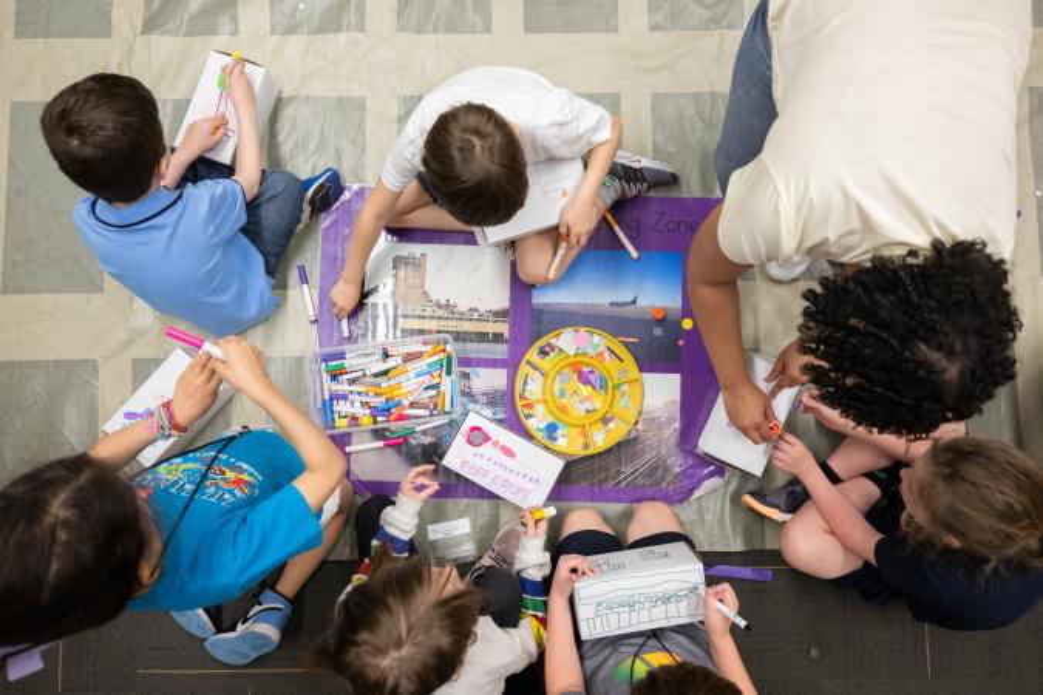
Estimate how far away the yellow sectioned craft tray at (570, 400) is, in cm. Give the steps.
Edges: (578, 326), (578, 458)
Actual span ≈ 27.2 cm
Span in the image = 458 − 326 = 132 px
Focal length ≈ 750 px
Depth = focal length × actual span / span in the image = 750 × 27.2 / 132 = 154.5 cm
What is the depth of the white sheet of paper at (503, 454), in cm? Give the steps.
Edges: (454, 435), (552, 488)
Actual span ≈ 22.8 cm
Span in the image = √((552 − 454)² + (488 − 435)²) = 111 px
Depth = focal length × actual span / span in the image = 750 × 22.8 / 111 = 154.1 cm
